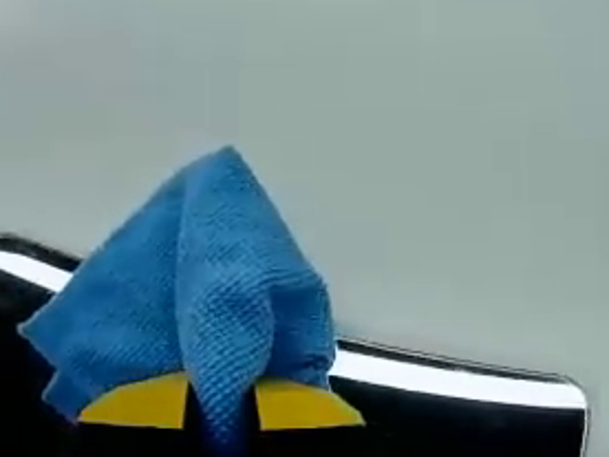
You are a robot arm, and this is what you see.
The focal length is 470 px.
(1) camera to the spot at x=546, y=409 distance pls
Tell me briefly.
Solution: About 13.4 centimeters.
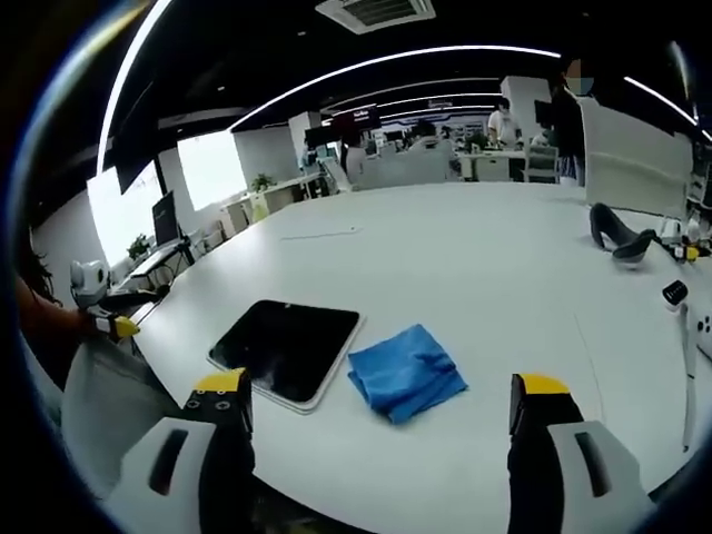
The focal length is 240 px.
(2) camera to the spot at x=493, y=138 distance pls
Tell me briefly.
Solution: About 310.9 centimeters.
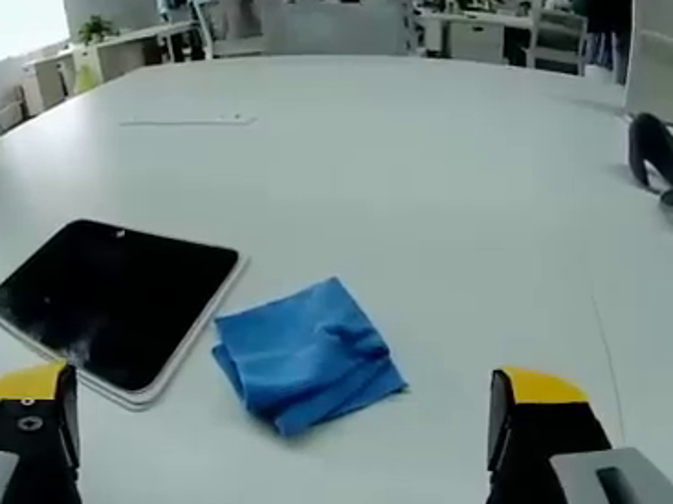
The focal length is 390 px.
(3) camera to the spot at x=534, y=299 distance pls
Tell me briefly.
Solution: About 28.9 centimeters.
